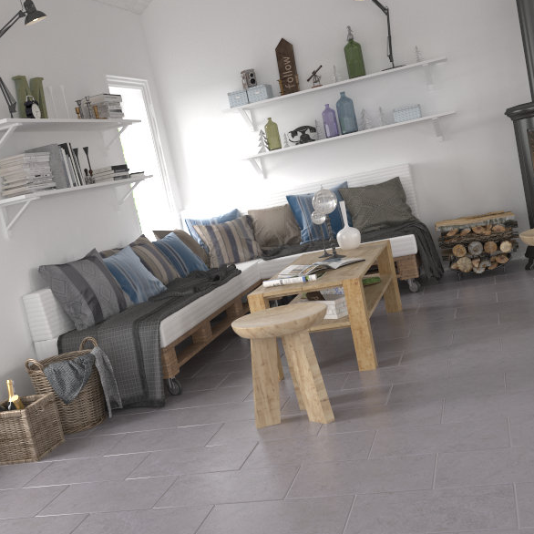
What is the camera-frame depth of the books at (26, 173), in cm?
471.3
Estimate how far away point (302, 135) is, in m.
6.581
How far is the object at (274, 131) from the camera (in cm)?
669.9
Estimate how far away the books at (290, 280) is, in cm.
445.3
